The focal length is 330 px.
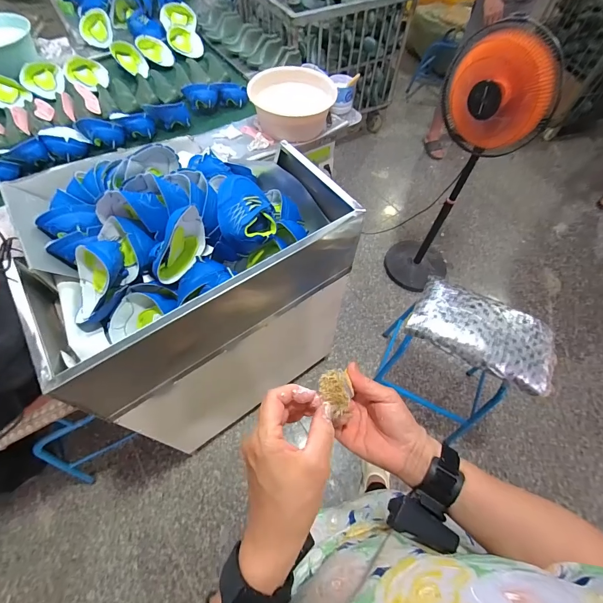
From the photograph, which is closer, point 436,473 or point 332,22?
point 436,473

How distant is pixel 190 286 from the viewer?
0.714m

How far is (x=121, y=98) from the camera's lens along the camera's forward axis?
1.355m

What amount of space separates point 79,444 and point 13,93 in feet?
4.791

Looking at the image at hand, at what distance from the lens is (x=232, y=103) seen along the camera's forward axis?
4.502 feet

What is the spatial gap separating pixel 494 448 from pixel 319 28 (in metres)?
2.213

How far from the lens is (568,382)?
147.6 centimetres

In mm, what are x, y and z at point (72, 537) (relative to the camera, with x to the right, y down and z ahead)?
(-833, 860, 1201)

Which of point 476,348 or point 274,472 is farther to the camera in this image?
point 476,348

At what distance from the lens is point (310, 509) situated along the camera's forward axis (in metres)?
0.268

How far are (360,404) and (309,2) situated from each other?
258.1 centimetres

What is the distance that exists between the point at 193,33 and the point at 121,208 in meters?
1.403

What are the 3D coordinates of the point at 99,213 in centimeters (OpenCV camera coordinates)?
(-46.2, -20.1, 75.6)

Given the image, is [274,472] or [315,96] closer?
[274,472]

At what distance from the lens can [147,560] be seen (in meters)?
1.164

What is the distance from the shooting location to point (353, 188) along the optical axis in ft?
7.207

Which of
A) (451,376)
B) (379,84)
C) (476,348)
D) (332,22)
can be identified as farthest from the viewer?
(379,84)

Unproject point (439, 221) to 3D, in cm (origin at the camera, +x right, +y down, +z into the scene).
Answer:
(66.6, -38.5, 159.6)

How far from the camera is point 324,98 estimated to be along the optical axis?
1.211 meters

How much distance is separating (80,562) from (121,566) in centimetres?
15.2

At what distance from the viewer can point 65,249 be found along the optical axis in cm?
77.5

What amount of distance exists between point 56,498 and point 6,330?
0.954m

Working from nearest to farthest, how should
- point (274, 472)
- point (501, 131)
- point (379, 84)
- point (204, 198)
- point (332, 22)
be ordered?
point (274, 472) → point (204, 198) → point (501, 131) → point (332, 22) → point (379, 84)
